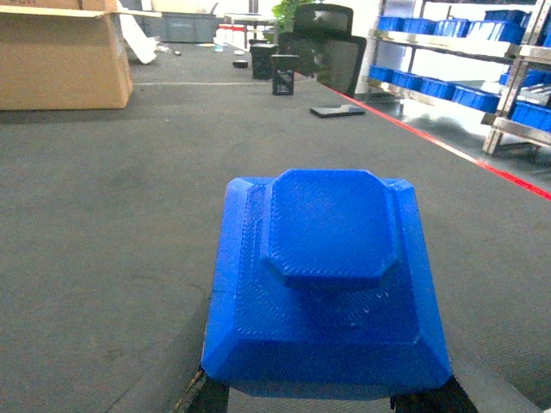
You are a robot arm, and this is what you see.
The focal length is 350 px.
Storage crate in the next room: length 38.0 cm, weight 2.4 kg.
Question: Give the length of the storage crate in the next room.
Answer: The storage crate in the next room is 38.0 cm long.

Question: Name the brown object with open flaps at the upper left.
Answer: A cardboard box

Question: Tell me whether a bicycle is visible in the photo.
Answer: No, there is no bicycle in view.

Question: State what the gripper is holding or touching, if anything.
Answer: The gripper is holding a blue plastic object with a raised face.

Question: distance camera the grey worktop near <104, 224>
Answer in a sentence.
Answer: It's roughly 505mm from the lens.

